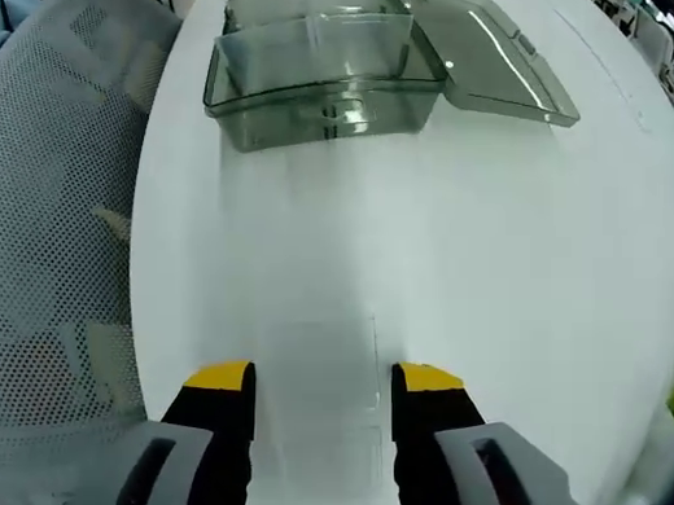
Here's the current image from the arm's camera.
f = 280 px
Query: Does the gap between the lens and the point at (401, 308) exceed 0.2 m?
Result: no
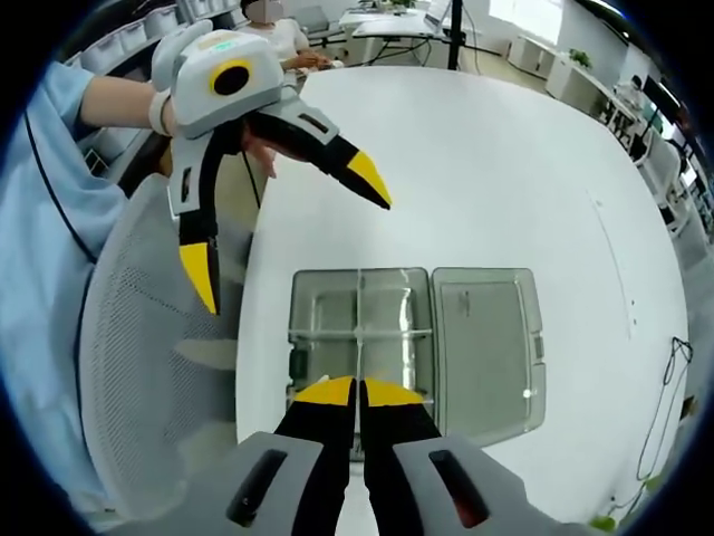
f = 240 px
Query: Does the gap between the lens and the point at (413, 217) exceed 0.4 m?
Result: no
